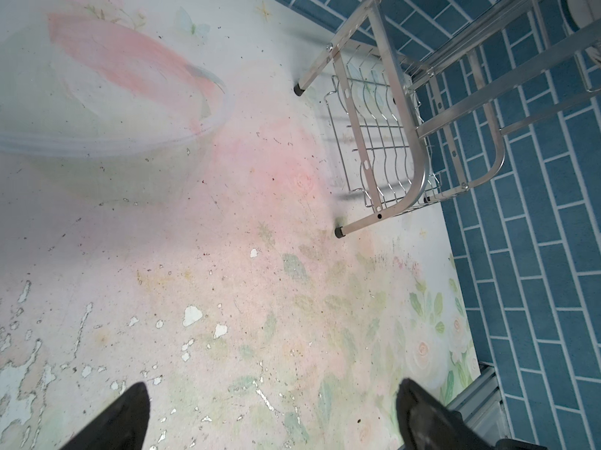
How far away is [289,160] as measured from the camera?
37.7 cm

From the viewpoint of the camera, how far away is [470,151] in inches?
26.22

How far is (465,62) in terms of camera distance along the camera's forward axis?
0.67m

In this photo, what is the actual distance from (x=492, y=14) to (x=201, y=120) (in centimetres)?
66.0

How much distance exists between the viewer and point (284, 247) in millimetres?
336

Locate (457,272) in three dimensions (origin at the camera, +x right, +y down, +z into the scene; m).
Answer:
(0.395, 0.116, 0.688)

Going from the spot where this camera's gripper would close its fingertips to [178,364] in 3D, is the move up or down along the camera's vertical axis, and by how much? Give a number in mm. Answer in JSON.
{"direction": "down", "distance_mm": 71}

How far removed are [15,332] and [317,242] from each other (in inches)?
12.66

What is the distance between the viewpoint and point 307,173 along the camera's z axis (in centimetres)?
39.3

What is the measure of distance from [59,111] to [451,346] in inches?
27.77

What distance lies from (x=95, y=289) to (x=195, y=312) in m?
0.09

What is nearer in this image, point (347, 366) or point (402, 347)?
point (347, 366)

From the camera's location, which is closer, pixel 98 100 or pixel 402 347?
pixel 98 100

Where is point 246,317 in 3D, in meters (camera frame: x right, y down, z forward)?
(-0.064, 0.101, 0.280)

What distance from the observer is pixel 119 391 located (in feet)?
0.63

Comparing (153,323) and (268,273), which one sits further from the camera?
(268,273)

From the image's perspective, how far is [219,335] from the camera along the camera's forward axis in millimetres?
257

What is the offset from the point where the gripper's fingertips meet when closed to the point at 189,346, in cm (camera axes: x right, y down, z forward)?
(-10.2, 5.8, 14.5)

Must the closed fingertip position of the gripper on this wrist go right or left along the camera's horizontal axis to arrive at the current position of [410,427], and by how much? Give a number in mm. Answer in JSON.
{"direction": "right", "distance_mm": 46}

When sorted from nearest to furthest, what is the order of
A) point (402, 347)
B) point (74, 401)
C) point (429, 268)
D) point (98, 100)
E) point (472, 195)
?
point (74, 401)
point (98, 100)
point (402, 347)
point (429, 268)
point (472, 195)

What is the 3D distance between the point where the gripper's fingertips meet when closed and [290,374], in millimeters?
238

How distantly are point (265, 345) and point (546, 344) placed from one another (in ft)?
2.03

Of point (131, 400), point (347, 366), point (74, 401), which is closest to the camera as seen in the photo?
point (131, 400)

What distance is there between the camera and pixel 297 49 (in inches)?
17.44

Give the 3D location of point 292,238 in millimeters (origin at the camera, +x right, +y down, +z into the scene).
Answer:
(-14, 19, 347)

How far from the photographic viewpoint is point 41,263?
18.2 centimetres

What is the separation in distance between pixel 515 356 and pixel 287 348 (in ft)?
1.93
